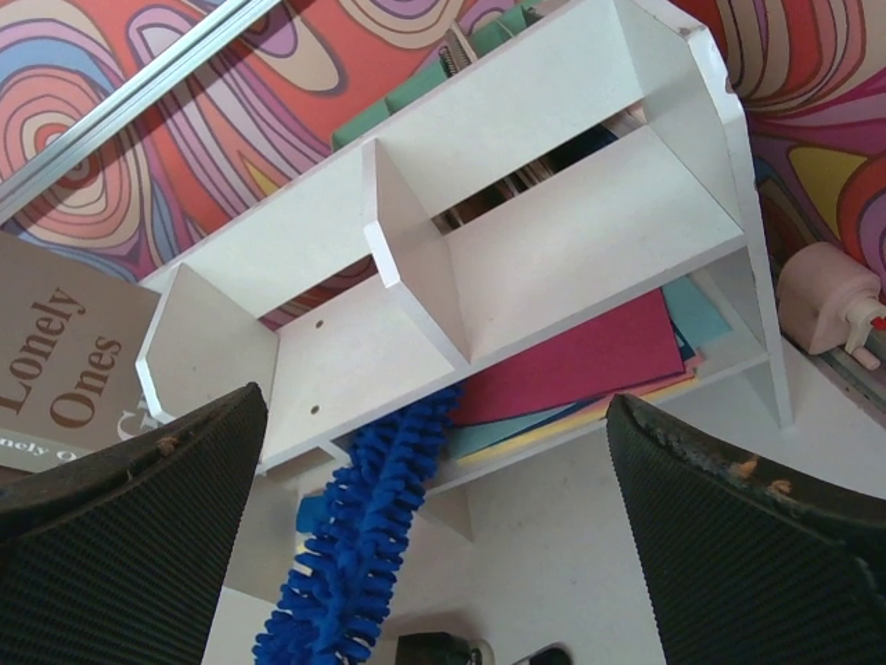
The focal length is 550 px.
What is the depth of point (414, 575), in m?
0.580
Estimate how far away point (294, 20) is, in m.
0.610
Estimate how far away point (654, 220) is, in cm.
35.8
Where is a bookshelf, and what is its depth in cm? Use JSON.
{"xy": [656, 208], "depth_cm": 36.3}
